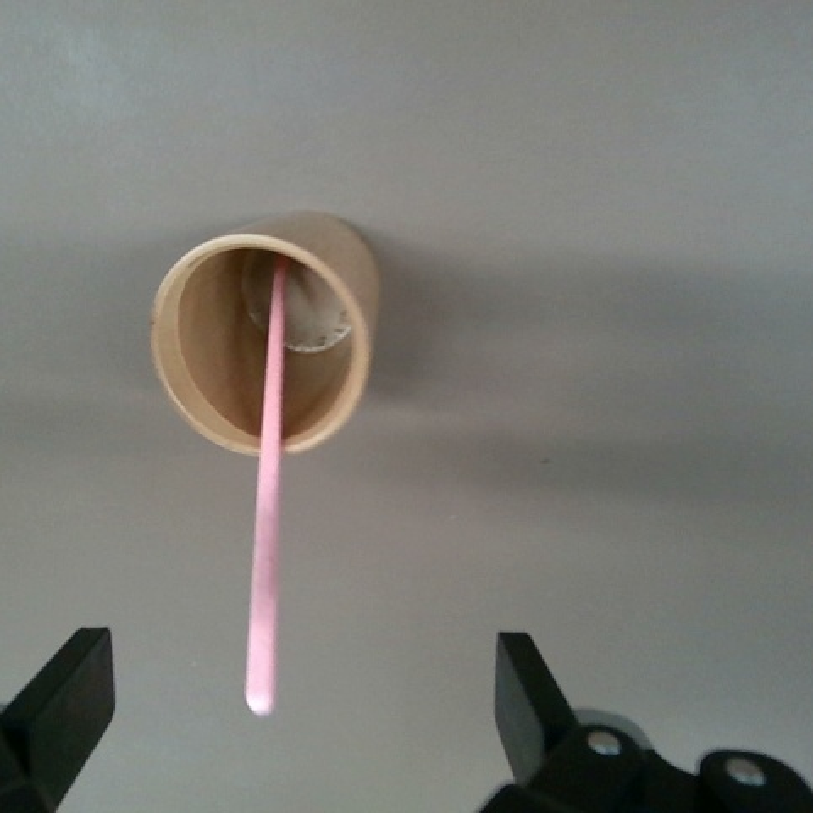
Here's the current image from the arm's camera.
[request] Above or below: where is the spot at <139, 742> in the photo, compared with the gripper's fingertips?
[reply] below
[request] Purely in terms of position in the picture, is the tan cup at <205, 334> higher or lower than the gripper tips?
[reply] higher
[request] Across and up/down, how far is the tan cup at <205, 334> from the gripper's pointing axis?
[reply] 0.051 m to the left, 0.078 m up
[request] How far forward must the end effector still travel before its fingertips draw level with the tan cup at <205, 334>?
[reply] 0.124 m
